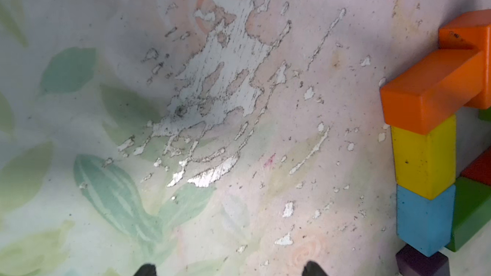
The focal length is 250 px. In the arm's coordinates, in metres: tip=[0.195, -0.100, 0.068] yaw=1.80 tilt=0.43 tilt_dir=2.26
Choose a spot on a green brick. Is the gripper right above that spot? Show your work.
Green brick: pixel (475, 196)
Where the gripper would land: (195, 186)
Gap right in the image ≈ 0.254 m
Gap up in the image ≈ -0.053 m
Image right, in the arm's axes = (cos(yaw), sin(yaw)) = (cos(1.80), sin(1.80)) = (-0.227, 0.974)
Image up, in the arm's axes = (-sin(yaw), cos(yaw)) = (-0.974, -0.227)
Move = gap right · image right + gap up · image up = 0.254 · (-0.227, 0.974) + (-0.053) · (-0.974, -0.227) = (-0.006, 0.259) m
Goal = tip + move = (0.195, -0.100) + (-0.006, 0.259) = (0.189, 0.159) m
Distance to move = √((-0.006)² + 0.259²) = 0.259 m
Lined up (within 0.02 m)? 0.259 ≥ 0.02, so no
